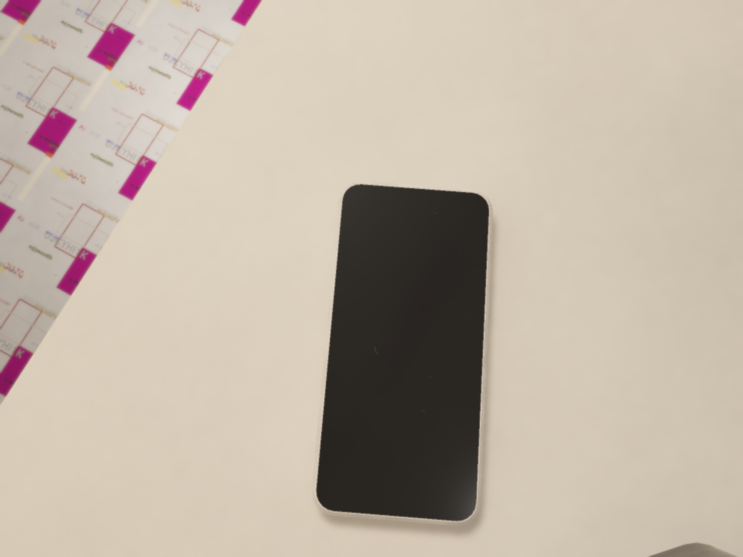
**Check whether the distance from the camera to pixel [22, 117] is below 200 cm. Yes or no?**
yes

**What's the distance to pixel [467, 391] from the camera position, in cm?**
Looks like 27.0 cm.

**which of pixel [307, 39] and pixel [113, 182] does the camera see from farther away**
Pixel [113, 182].

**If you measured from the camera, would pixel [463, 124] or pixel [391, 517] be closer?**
Pixel [391, 517], by the look of it.

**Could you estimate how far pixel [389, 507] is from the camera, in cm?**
Close to 26.1 cm.

